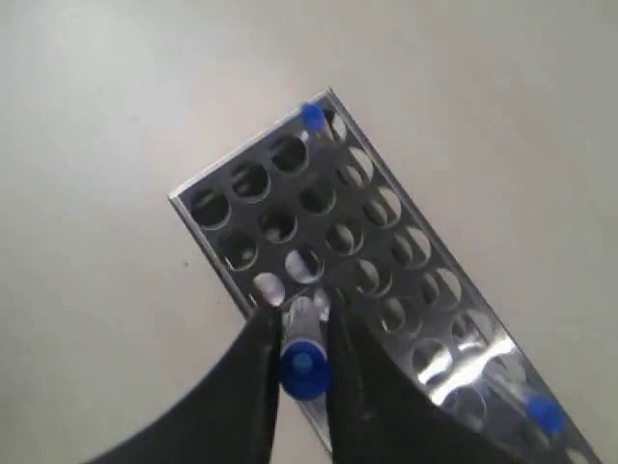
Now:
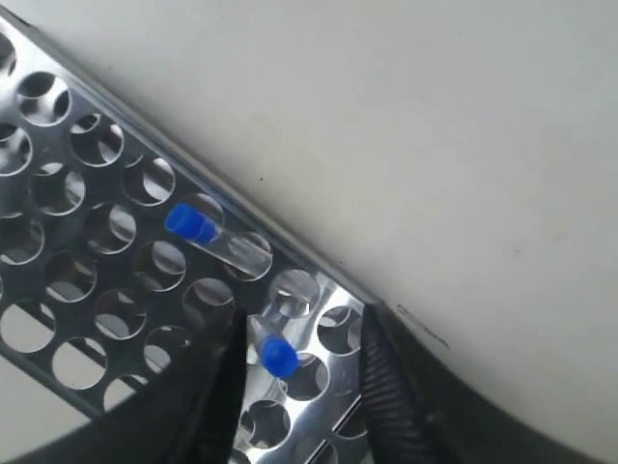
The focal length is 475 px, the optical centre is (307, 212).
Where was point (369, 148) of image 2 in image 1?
[563, 309]
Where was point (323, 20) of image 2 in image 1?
[544, 198]
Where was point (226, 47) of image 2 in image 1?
[463, 197]
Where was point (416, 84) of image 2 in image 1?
[612, 268]
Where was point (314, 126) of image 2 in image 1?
[520, 277]
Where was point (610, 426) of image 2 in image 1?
out of view
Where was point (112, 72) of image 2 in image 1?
hidden
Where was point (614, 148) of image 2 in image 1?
out of view
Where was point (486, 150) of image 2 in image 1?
out of view
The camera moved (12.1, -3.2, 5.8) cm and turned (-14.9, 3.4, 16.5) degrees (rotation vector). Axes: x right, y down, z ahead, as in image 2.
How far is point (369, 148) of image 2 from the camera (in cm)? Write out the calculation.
In image 1: (563, 309)
Lens distortion: small
Without the rotation = (563, 309) rotated by (14.9, -3.4, -16.5) degrees = (527, 115)
Disparity in x = 527 - 369 = 158 px
Pixels from centre = 527 - 307 = 220 px
Depth = (focal length · move right - pixels from centre · move ahead) / disparity = (475 · 12.1 - 220 · 5.8) / 158 = (5747.5 - 1276) / 158 = 4471.5 / 158 = 28.3 cm
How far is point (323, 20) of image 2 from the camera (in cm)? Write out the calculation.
In image 1: (544, 198)
Lens distortion: small
Without the rotation = (544, 198) rotated by (14.9, -3.4, -16.5) degrees = (491, 8)
Disparity in x = 491 - 323 = 168 px
Pixels from centre = 491 - 307 = 184 px
Depth = (focal length · move right - pixels from centre · move ahead) / disparity = (475 · 12.1 - 184 · 5.8) / 168 = (5747.5 - 1067.2) / 168 = 4680.3 / 168 = 27.9 cm
